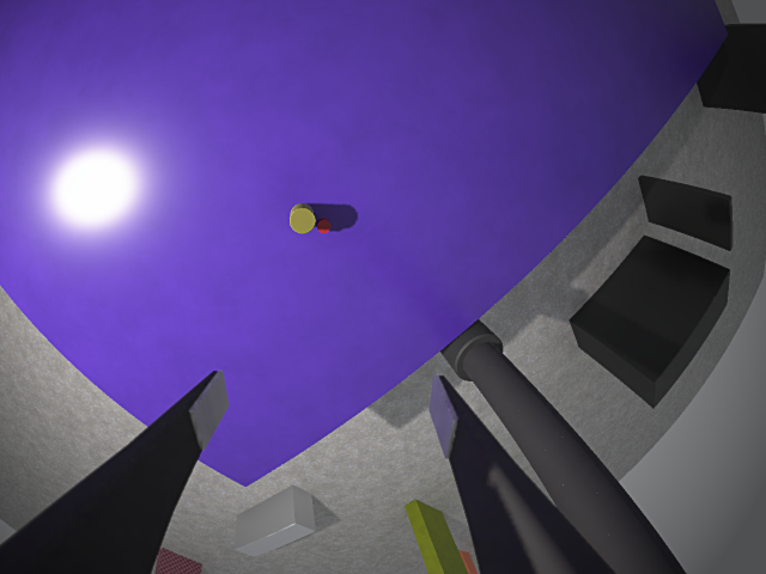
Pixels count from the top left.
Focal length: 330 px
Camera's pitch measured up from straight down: 26°
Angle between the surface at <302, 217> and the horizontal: 1°
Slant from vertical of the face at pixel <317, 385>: 90°
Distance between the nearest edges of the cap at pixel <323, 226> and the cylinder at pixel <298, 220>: 0.6 cm
